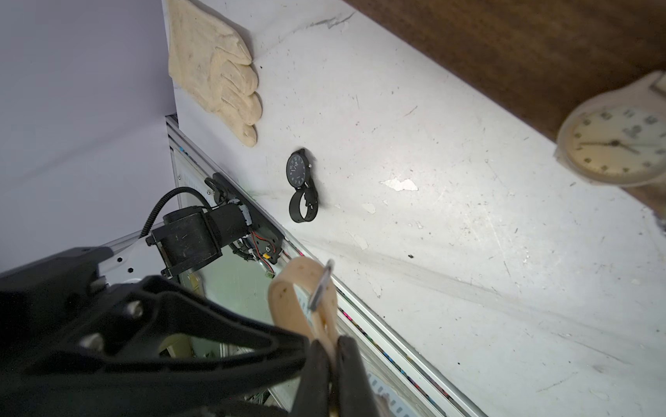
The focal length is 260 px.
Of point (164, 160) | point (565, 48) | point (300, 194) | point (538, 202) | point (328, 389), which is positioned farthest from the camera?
point (164, 160)

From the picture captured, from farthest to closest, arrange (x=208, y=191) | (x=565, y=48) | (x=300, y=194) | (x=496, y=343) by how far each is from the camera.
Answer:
(x=208, y=191) → (x=300, y=194) → (x=496, y=343) → (x=565, y=48)

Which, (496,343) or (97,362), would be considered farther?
(496,343)

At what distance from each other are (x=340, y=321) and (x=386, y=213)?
207 mm

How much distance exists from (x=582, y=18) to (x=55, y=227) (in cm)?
80.1

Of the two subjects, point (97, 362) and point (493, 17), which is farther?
point (493, 17)

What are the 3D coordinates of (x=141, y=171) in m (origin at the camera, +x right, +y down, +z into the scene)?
(-0.450, -0.081, 0.609)

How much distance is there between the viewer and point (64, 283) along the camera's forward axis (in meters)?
0.10

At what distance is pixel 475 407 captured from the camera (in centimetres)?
29.0

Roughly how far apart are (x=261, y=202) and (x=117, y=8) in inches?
15.32

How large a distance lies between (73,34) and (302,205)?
17.98 inches

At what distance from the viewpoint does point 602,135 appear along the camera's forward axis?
0.09 meters

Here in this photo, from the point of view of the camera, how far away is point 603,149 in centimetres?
9.4

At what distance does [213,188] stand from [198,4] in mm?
271

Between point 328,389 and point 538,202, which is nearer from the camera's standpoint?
point 328,389

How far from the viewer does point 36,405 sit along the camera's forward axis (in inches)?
2.58

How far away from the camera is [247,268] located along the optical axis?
568mm

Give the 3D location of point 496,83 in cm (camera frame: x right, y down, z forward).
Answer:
(7.0, -5.0, 11.2)

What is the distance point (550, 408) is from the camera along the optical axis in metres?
0.23

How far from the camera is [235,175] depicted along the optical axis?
46.3cm

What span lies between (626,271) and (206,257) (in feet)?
1.47

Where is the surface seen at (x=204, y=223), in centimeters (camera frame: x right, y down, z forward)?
(-20.4, 2.2, 41.4)

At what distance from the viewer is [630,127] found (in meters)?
0.09
